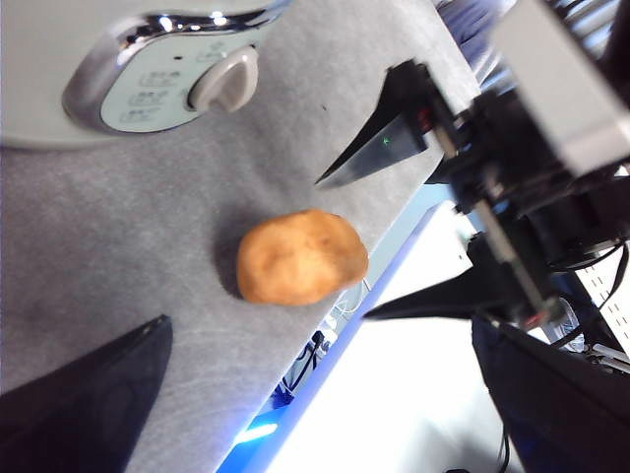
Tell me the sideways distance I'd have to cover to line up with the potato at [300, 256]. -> left by 1.3 cm
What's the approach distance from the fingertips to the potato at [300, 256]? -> approximately 12.4 cm
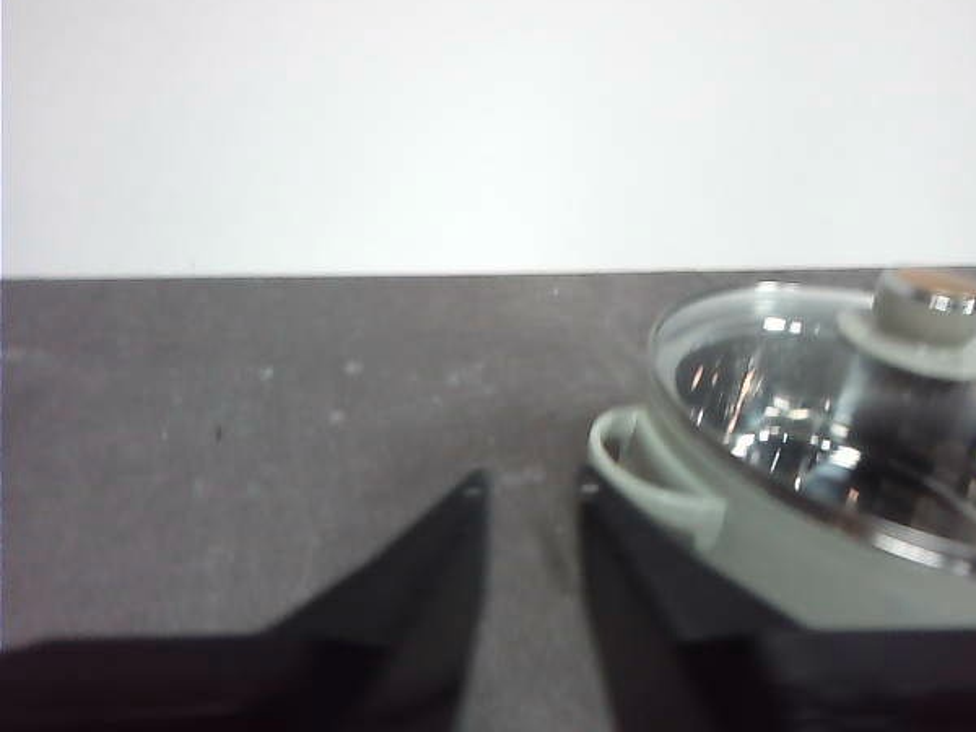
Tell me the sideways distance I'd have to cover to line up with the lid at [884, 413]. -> right by 18.4 cm
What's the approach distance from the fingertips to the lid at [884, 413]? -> approximately 23.6 cm
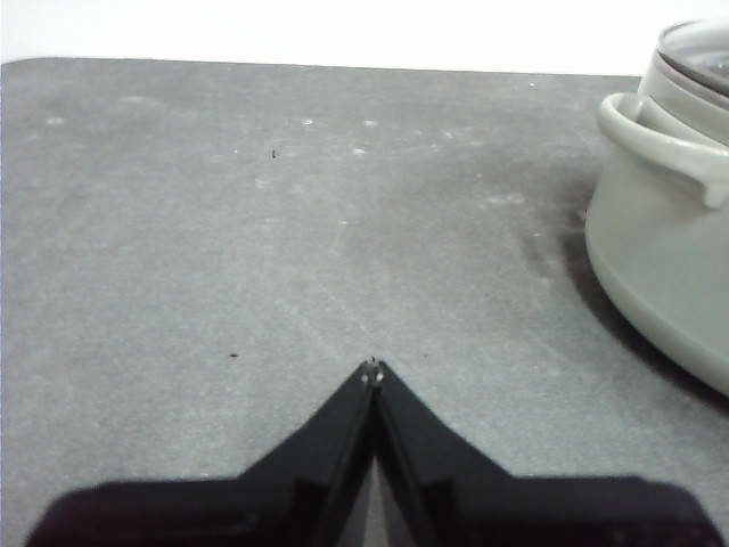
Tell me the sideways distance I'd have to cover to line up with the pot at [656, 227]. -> right by 13.8 cm
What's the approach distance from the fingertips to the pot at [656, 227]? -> approximately 13.0 cm
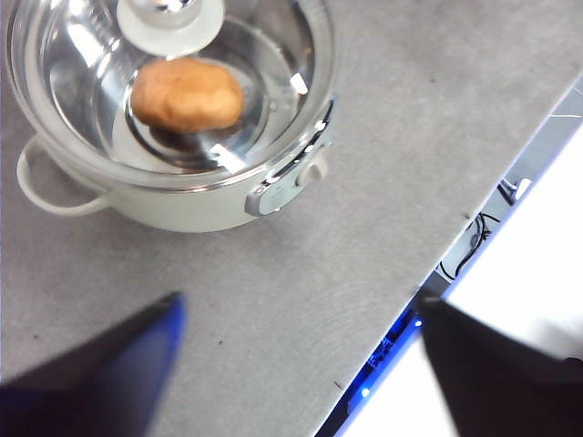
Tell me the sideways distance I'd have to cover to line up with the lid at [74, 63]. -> left by 18.0 cm
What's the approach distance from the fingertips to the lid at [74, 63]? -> approximately 24.2 cm
